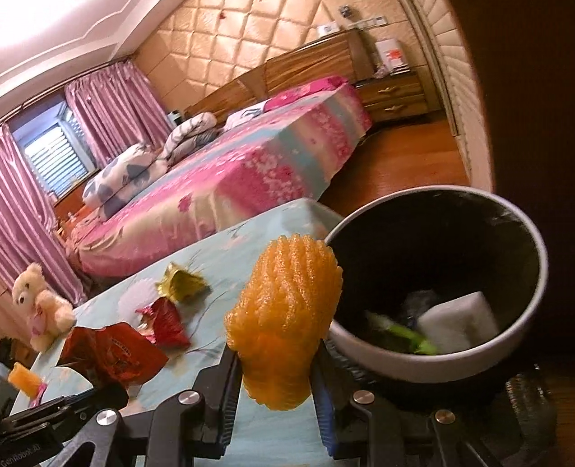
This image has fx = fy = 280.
The camera is separated from the spot at pixel x=215, y=373 by 8.7 centimetres.
Measured from the camera, the teddy bear @ x=39, y=302 is 47.6 centimetres away.
The camera sees the spot at pixel x=291, y=277 at a depth of 11.8 centimetres.
The additional distance from the camera to the spot at pixel x=249, y=72, beyond the spot at pixel x=331, y=144, is 104.4 centimetres.
Seen from the camera, the spot at pixel x=259, y=73 lies further off than the spot at pixel x=395, y=288 by about 214.9 centimetres.
The distance from the camera to the spot at pixel x=458, y=301 is 21.2 centimetres.
